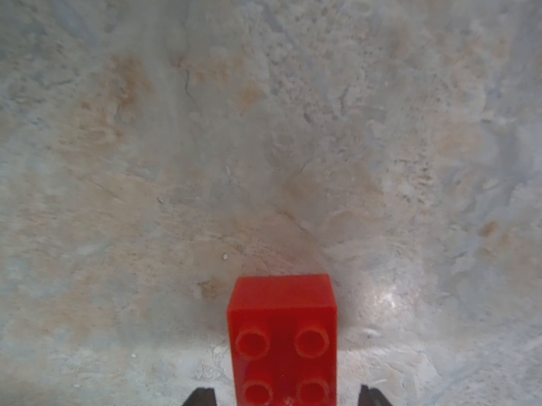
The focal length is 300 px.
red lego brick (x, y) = (284,379)
